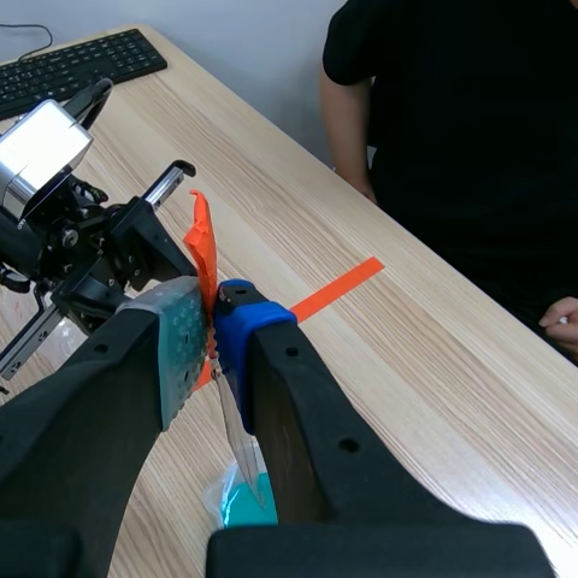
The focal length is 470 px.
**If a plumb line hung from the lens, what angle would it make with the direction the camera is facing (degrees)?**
36°

